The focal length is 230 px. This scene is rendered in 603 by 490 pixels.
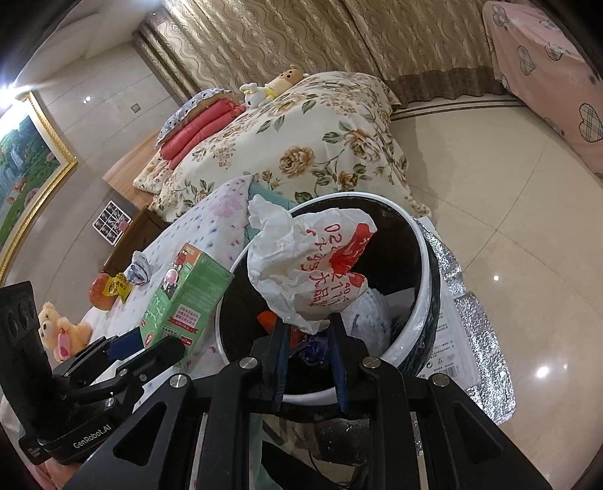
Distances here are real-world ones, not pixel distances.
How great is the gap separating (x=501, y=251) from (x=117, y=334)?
37.80 inches

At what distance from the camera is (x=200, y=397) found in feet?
0.206

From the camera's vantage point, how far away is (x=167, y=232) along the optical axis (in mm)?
440

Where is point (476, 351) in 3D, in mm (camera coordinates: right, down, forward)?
(268, 146, 272)

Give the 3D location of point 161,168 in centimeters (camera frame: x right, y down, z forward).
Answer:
(-113.3, -70.6, 145.4)

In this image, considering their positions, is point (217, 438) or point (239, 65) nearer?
point (217, 438)

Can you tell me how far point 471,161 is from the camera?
778 millimetres

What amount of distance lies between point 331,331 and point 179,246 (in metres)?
0.330

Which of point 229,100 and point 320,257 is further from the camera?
point 229,100

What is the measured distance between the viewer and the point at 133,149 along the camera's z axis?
1.389 meters

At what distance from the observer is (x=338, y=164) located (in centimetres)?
76.3

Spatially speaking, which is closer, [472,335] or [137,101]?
[472,335]

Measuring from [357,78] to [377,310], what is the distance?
1.325 m

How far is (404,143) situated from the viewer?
1.092m

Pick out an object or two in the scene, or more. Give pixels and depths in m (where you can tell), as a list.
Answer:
- small teddy bear [60,330]
- white foam net sleeve [368,320]
- crumpled white plastic bag [302,264]: 0.099 m
- apple [100,294]
- silver foil sheet [475,339]: 0.284 m

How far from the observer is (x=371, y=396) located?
6.5 cm

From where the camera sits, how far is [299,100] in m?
0.723

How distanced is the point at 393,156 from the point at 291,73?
0.814 m
